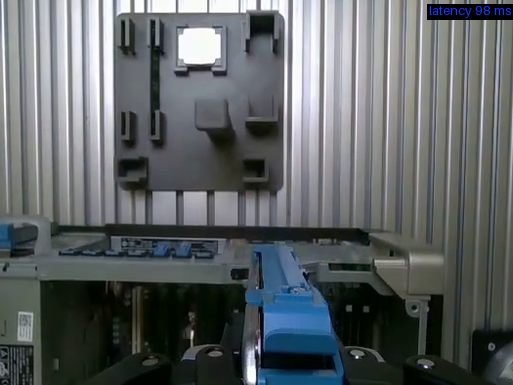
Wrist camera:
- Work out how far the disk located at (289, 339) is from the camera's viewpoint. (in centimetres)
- 10.4 cm
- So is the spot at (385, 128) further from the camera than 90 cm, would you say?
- No
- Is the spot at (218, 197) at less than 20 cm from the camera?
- No
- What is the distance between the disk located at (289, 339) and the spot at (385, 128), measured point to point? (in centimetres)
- 43.0 cm
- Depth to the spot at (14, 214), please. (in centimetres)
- 47.6 cm
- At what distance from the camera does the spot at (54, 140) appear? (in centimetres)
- 48.0 cm
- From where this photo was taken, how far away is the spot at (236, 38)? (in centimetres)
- 47.9 cm
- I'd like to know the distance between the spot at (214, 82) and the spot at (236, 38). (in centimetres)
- 6.0 cm
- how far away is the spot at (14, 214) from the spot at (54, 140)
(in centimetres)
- 10.7 cm
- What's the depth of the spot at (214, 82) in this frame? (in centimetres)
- 47.7 cm
